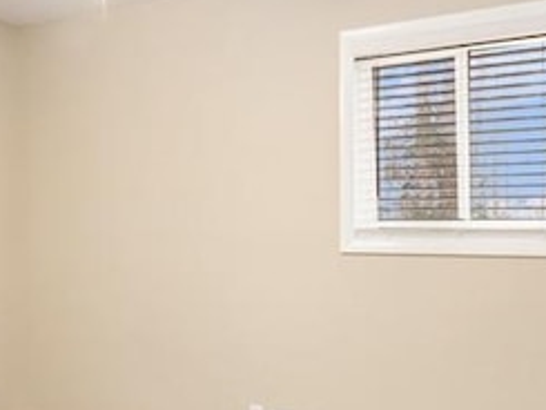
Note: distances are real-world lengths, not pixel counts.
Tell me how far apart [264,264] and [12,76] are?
79.9 inches

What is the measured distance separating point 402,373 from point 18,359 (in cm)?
234

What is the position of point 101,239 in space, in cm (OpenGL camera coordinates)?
(-102, -20, -402)

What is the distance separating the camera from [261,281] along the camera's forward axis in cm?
361

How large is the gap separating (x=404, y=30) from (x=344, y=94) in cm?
38

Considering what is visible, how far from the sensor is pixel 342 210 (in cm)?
345

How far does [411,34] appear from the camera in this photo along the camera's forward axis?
338 cm

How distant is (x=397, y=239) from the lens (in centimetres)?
336

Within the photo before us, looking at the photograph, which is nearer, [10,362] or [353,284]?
[353,284]

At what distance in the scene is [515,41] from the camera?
3.24 meters

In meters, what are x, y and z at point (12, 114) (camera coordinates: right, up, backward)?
(-1.64, 0.57, -4.22)

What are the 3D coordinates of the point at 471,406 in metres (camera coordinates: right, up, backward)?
(0.85, -0.89, -3.22)

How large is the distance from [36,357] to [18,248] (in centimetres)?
70

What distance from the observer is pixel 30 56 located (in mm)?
4262

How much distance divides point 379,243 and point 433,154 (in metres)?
0.47

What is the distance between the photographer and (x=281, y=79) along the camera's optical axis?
11.8 ft

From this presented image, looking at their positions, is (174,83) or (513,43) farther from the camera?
(174,83)

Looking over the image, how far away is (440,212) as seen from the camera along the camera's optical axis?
335 cm

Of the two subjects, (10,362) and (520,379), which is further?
(10,362)

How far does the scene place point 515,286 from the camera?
124 inches

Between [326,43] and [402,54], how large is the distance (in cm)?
36
